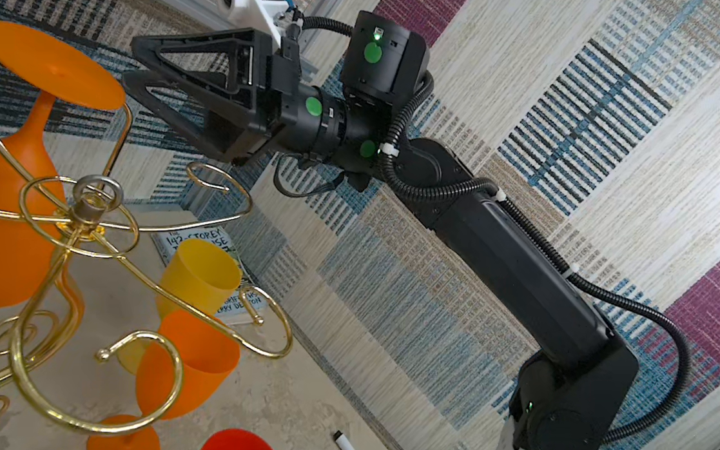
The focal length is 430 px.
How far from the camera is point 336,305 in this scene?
34.49 inches

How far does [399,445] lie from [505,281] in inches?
22.92

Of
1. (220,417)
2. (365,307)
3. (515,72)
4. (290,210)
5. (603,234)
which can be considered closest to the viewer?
(220,417)

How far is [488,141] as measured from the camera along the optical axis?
733mm

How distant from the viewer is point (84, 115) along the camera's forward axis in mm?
683

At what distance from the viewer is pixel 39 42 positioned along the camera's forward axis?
30.3 cm

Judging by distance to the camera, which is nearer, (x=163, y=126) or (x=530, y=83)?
(x=530, y=83)

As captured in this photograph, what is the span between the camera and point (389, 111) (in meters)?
0.385

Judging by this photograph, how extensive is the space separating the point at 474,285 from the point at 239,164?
0.507 meters

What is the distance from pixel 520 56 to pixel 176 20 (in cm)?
53.4

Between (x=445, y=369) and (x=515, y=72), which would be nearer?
(x=515, y=72)

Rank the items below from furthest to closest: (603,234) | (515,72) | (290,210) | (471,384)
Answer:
1. (290,210)
2. (471,384)
3. (515,72)
4. (603,234)

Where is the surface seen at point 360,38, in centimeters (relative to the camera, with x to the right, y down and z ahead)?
(0.2, -14.9, 37.8)

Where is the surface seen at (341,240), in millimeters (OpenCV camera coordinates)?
(-33, 29, 866)

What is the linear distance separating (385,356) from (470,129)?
430 mm

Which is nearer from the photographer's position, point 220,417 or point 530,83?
point 220,417

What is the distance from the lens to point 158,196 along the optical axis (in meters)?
0.908

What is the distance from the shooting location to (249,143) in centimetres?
34.5

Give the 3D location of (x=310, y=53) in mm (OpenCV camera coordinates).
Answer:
(-91, -311, 872)

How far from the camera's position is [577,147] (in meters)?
0.671

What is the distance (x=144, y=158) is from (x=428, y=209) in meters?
0.630

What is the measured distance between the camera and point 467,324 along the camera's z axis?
0.767 m

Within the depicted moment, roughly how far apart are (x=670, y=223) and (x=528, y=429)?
1.455ft
